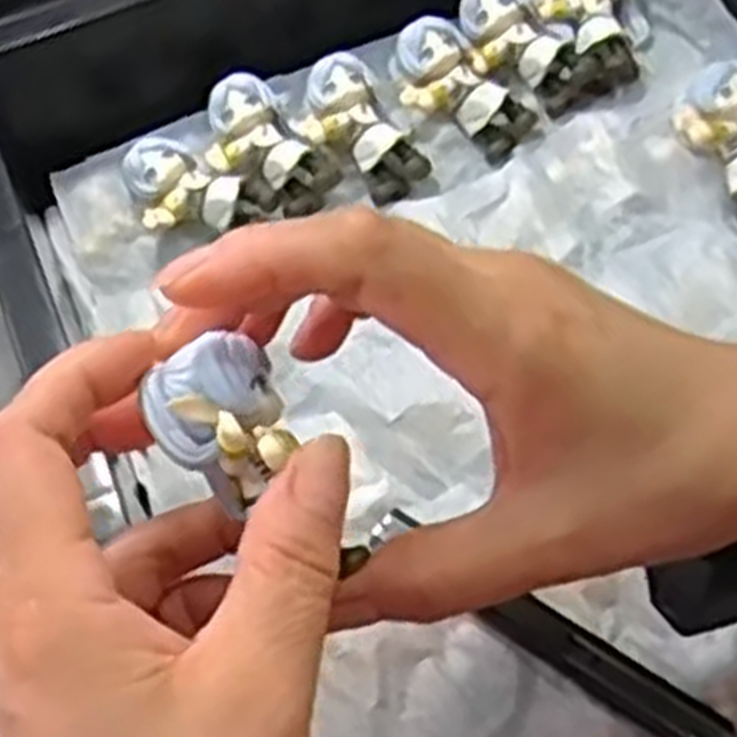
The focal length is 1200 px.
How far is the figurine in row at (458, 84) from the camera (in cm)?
48.3
